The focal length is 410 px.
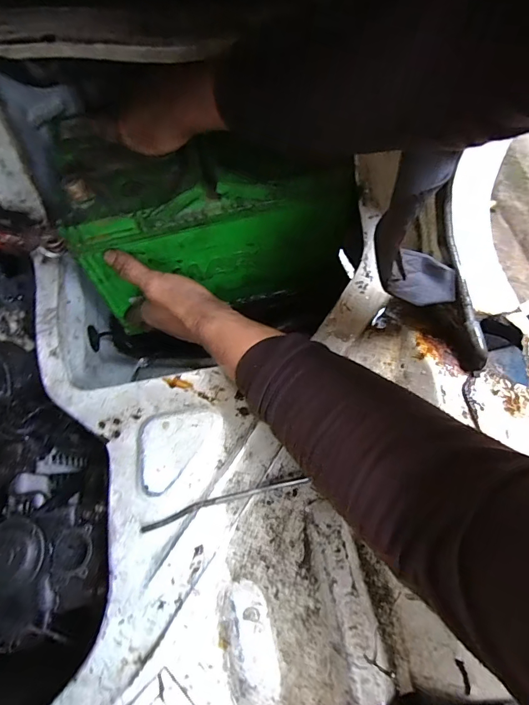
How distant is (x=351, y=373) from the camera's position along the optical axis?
13.08 inches

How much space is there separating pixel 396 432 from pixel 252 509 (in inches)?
6.48

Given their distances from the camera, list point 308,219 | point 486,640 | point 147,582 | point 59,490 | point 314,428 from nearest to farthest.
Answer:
point 486,640
point 314,428
point 147,582
point 308,219
point 59,490

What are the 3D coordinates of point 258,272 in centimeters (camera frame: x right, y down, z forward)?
(-0.7, -10.0, 51.3)

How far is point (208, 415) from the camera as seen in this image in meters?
0.396

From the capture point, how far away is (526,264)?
1369 millimetres

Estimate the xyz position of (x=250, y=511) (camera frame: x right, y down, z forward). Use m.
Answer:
(-0.013, 0.141, 0.361)

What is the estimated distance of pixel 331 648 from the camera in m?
0.316

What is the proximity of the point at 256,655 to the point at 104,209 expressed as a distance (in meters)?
0.404

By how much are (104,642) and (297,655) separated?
0.488ft

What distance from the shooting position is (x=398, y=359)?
0.412m

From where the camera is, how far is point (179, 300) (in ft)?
1.298

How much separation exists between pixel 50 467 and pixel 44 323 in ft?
0.766

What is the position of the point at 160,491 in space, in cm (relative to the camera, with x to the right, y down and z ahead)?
(-9.2, 12.2, 35.7)

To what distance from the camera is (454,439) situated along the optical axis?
0.252 meters

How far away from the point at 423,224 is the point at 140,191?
0.283 meters

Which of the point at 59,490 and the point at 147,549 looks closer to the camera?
the point at 147,549

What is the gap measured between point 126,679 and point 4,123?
0.482 metres

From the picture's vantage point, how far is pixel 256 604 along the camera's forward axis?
1.080 feet

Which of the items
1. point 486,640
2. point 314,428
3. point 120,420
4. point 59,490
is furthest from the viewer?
point 59,490

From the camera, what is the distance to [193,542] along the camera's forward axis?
343 millimetres

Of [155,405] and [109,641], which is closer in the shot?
[109,641]

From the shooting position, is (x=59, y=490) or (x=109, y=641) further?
(x=59, y=490)
